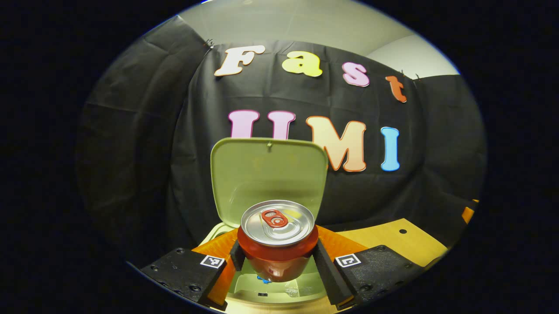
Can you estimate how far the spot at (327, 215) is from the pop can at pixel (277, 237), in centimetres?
67.4
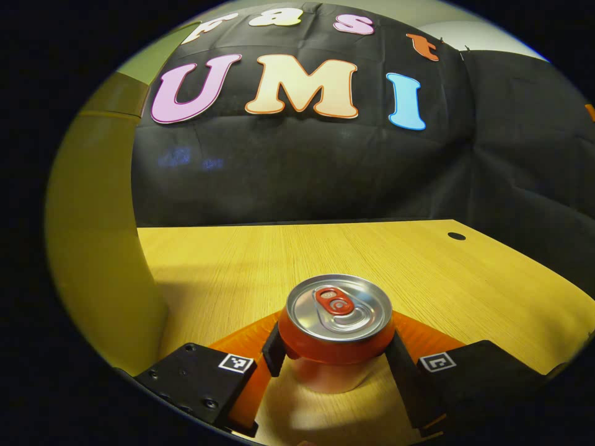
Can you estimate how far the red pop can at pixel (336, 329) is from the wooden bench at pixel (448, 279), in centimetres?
25.5
